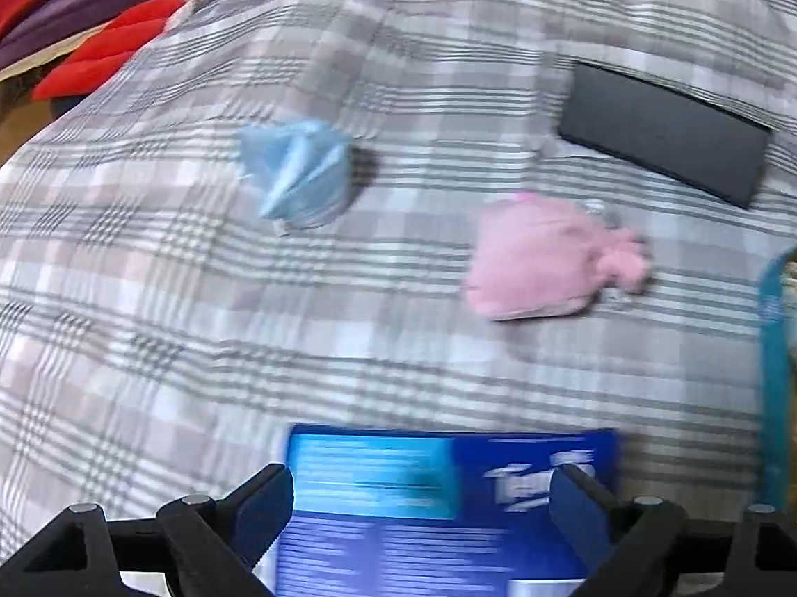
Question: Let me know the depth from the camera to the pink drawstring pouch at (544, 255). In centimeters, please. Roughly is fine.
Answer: Approximately 28cm.

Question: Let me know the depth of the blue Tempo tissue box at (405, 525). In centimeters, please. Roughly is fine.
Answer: Approximately 21cm.

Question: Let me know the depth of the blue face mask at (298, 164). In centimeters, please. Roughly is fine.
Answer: Approximately 34cm.

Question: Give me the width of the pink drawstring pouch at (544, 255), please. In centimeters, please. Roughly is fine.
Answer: 7cm or so.

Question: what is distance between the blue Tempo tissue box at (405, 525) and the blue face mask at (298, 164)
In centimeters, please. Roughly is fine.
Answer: It comes to 26cm.

